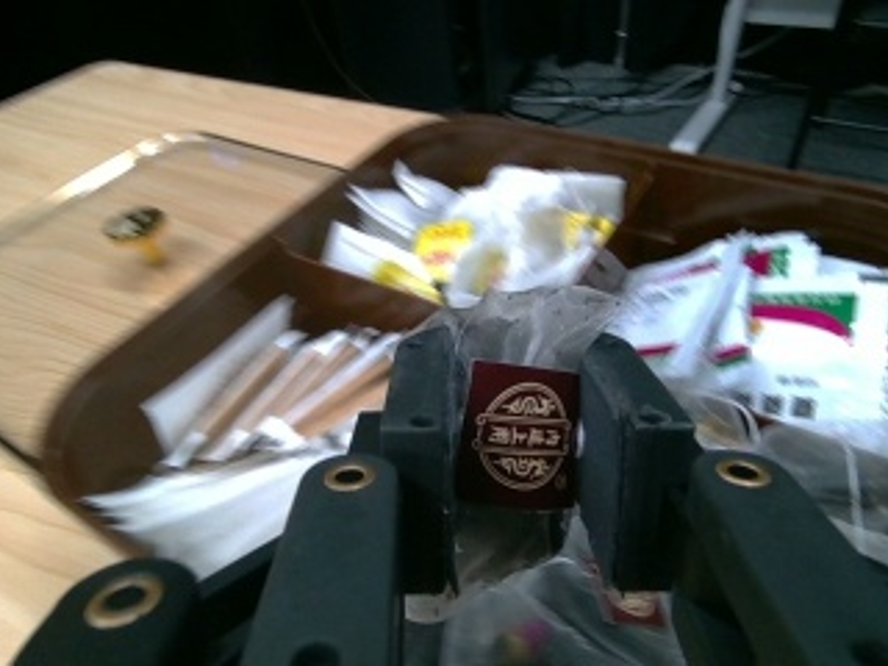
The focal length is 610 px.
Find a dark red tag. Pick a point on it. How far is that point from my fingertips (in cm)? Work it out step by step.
Where the fingertips would meet: at (504, 368), depth ≈ 11.2 cm
Dark red tag: at (517, 448), depth ≈ 9.2 cm
Ahead = object depth − fingertip depth = 9.2 − 11.2 = -2.0 cm
Right of the fingertips ≈ 0.0 cm
Down from the fingertips ≈ 1.1 cm
Distance = √(ahead² + right² + down²) = √((-2.0)² + 0.0² + 1.1²) = 2.3 cm
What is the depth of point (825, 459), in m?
0.17
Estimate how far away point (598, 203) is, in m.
0.29
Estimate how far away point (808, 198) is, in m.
0.26
